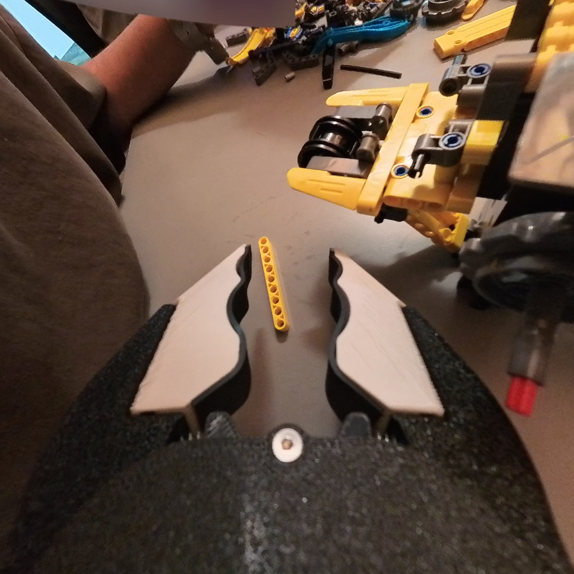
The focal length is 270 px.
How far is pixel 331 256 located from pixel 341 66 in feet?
0.774

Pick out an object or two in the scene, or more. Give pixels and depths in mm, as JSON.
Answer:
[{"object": "bare forearm", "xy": [136, 59], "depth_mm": 322}]

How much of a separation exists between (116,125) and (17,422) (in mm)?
375

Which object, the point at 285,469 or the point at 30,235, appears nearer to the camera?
the point at 285,469

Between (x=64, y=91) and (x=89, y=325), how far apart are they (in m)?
0.286

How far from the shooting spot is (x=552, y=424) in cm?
11.6

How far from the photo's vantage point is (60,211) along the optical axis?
7.48 inches

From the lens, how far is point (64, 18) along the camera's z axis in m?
0.789

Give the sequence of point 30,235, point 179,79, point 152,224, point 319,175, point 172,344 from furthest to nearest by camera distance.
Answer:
point 179,79
point 152,224
point 30,235
point 319,175
point 172,344

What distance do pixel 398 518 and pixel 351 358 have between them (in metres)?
0.035

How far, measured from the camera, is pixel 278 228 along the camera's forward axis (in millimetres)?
205

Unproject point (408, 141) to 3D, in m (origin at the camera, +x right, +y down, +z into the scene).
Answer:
(0.052, -0.062, 0.108)

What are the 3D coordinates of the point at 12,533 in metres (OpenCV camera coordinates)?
(-0.128, 0.115, 0.135)

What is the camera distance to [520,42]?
196mm

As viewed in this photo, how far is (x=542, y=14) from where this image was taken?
0.067 meters

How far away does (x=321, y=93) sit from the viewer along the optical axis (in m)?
0.251

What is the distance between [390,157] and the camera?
10.8 centimetres

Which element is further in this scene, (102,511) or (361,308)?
(361,308)
